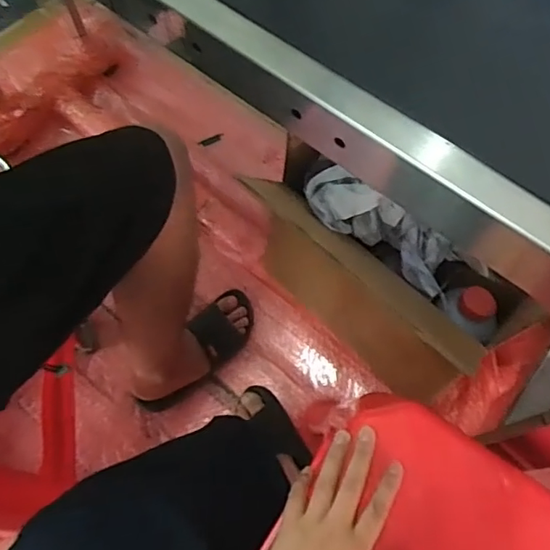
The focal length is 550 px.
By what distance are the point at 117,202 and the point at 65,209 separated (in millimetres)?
70

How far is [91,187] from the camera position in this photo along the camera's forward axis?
62.5cm

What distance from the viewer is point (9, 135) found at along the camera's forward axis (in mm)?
1259

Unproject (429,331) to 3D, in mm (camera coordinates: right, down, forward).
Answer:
(172, 60, 624)

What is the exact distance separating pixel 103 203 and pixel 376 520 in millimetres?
428

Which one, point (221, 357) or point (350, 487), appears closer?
point (350, 487)

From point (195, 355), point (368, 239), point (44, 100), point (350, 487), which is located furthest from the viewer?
point (44, 100)

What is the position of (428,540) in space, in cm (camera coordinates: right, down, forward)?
(12.9, 21.9, 48.8)

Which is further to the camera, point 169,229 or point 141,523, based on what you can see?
point 169,229

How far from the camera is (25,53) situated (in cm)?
149.1

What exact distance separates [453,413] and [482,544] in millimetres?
458

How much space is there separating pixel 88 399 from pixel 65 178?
0.558 m

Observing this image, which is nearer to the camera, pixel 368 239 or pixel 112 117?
pixel 368 239

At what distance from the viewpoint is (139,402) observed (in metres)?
0.973

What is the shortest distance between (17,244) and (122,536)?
29.3 centimetres

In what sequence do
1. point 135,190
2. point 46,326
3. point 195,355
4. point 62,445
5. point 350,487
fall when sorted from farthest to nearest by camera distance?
point 195,355, point 62,445, point 135,190, point 46,326, point 350,487

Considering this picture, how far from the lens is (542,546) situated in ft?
1.605

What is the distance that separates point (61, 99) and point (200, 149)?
1.140 ft

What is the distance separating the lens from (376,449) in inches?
20.01

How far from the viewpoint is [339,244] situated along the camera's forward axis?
0.697 m

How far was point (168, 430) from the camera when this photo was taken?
39.52 inches

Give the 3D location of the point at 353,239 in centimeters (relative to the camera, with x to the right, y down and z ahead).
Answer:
(10.7, -5.3, 75.2)

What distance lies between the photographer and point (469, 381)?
3.071 feet
